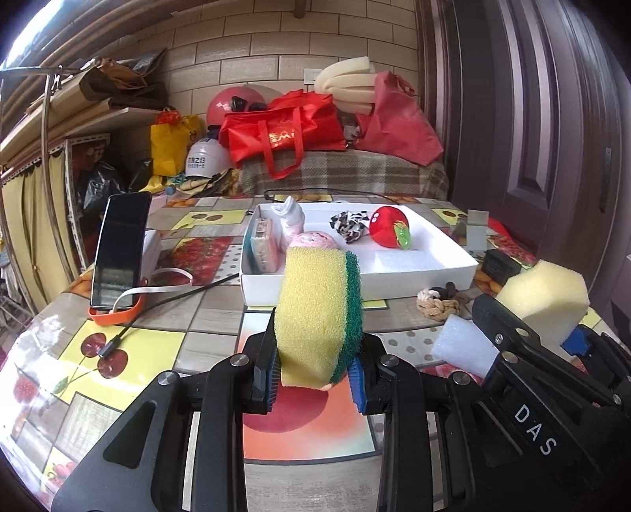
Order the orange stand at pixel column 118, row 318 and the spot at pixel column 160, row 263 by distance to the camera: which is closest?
the orange stand at pixel column 118, row 318
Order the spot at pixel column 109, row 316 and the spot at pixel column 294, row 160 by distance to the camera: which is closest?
the spot at pixel column 109, row 316
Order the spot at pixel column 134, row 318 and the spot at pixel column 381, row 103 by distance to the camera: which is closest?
the spot at pixel column 134, row 318
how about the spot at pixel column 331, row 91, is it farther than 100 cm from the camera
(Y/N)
N
